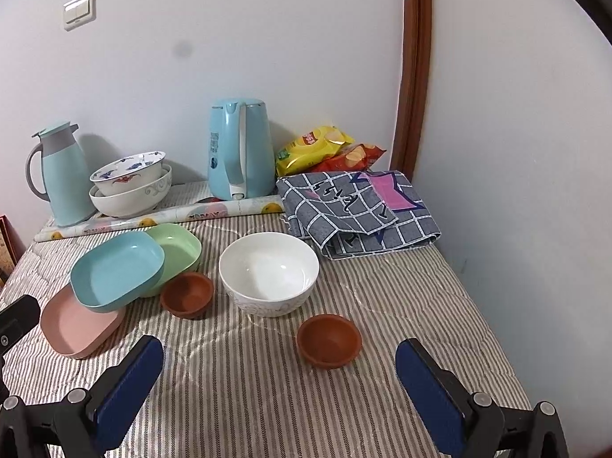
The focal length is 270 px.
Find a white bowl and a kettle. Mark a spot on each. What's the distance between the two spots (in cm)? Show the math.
White bowl: pixel (269, 272), depth ≈ 37.6 cm
Kettle: pixel (240, 149), depth ≈ 43.2 cm
Difference across the image ≈ 21.1 cm
Depth difference = 43.2 − 37.6 = 5.6 cm
Straight-line distance = √(difference across the image² + depth difference²) = √(21.1² + 5.6²) = 21.8 cm
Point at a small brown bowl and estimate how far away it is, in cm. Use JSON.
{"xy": [329, 341], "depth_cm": 30.9}
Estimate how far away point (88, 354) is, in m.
0.272
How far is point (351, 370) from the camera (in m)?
0.286
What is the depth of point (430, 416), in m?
0.071
